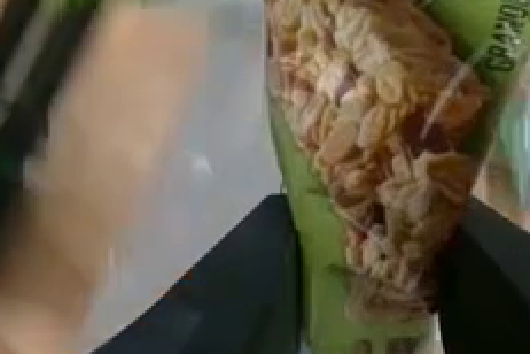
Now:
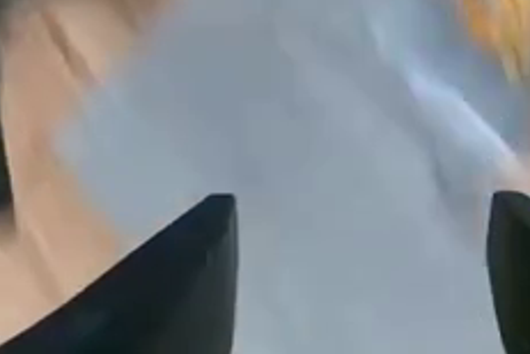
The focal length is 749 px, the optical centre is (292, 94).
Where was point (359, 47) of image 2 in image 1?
hidden
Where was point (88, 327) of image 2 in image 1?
on the gripper
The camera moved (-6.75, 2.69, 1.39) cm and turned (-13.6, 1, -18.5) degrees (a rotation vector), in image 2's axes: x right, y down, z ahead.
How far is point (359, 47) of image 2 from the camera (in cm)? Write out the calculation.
Match in image 1: hidden, so can't triangulate
Depth: about 37.9 cm
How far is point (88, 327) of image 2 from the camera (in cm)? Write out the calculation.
Match in image 1: it moves with the camera, so can't triangulate
Depth: about 6.7 cm
